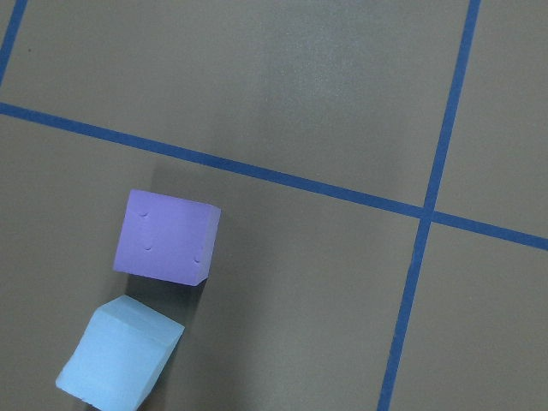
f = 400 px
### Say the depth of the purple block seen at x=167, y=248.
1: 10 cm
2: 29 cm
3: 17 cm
2

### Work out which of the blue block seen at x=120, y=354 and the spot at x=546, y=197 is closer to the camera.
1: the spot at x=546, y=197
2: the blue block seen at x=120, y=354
2

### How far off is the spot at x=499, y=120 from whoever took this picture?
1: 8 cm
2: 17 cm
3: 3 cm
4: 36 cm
4

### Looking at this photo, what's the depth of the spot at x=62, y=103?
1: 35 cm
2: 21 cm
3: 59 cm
1

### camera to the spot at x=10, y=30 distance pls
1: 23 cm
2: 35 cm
2

